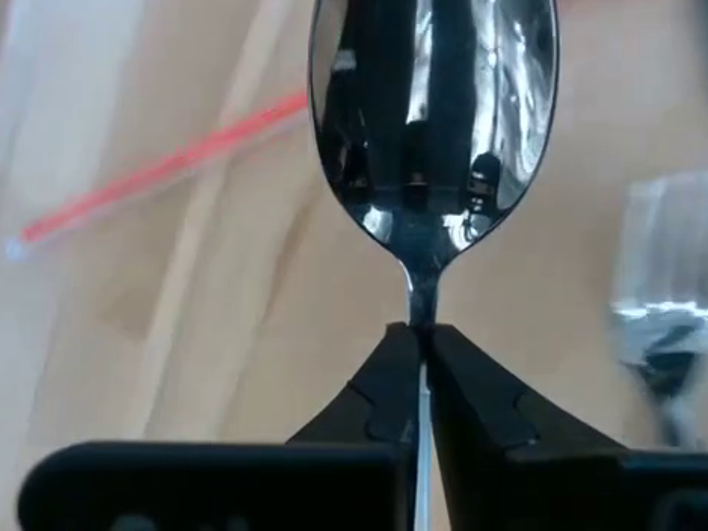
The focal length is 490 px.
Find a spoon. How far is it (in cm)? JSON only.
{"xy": [435, 56], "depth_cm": 8.9}
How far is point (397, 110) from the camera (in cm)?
9.2
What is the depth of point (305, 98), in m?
0.168
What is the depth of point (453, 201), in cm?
9.4
